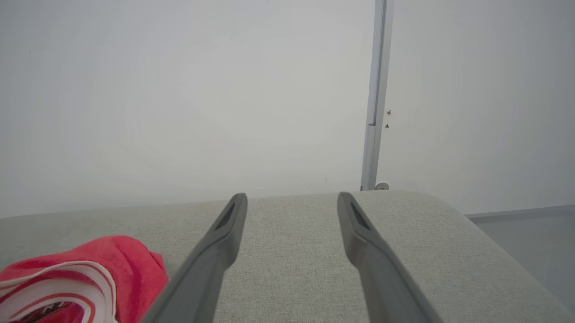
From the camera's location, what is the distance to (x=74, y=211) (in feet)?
1.53

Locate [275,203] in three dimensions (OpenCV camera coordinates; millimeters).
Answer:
(-21, 86, 440)

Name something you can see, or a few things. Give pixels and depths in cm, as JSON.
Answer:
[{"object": "garment", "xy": [112, 265], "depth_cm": 21.0}]

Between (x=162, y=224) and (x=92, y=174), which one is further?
(x=92, y=174)

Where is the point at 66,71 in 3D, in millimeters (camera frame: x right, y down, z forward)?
(-501, -205, 486)

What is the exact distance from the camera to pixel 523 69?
1.960ft

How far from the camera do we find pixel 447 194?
74.0 centimetres

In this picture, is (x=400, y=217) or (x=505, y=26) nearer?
(x=400, y=217)

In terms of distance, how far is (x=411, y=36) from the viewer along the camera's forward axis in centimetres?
54.6

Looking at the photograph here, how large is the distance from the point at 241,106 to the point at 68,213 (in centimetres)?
44.1

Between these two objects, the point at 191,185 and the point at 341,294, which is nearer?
the point at 341,294

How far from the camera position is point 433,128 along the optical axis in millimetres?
648

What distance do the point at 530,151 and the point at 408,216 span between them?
68.0cm

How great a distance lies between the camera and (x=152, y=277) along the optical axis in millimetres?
218

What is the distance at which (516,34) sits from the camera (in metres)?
0.56

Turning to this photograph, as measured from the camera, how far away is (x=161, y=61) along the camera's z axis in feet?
1.62

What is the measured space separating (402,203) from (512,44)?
1.895ft

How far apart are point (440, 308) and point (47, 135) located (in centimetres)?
85.4
